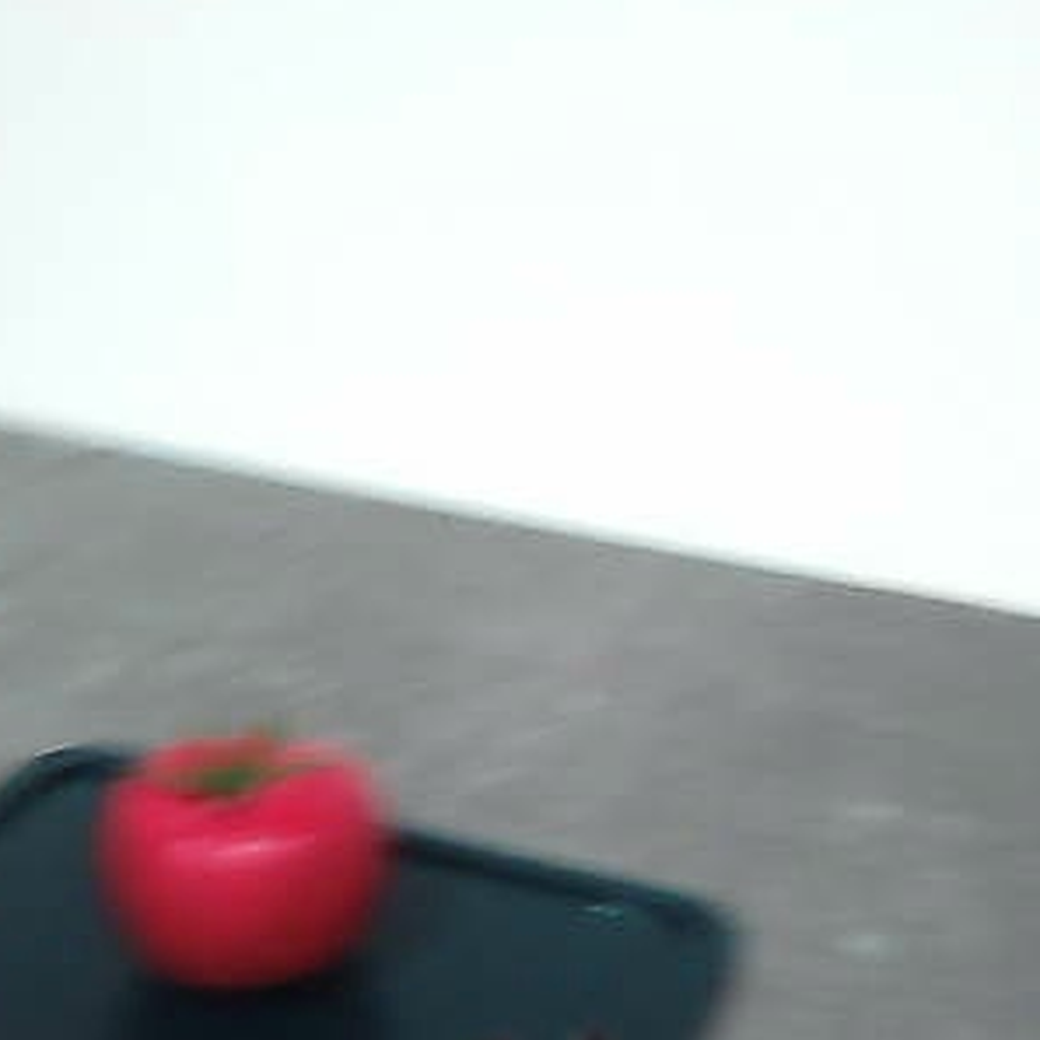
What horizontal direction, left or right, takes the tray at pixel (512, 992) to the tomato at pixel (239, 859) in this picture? left
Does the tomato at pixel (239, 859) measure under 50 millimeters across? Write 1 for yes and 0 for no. 0
